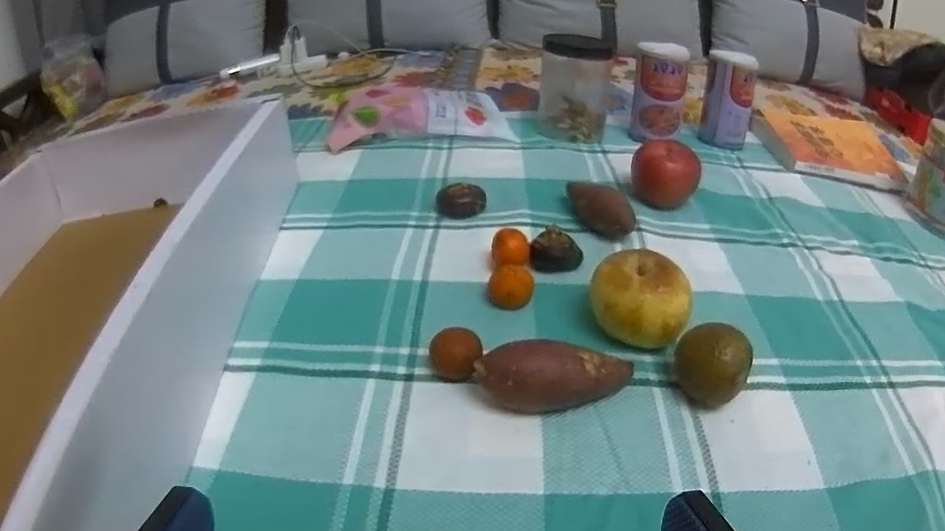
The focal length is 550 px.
[request] Starting at the red apple and applying the offset to the brown round fruit at (453, 348) twice, on which side of the brown round fruit at (453, 348) do you land, left or right?
A: right B: left
[reply] B
[request] If you packed items into a bag while scanning the picture left to right, would the red apple go in after the brown round fruit at (453, 348)?
A: no B: yes
[reply] B
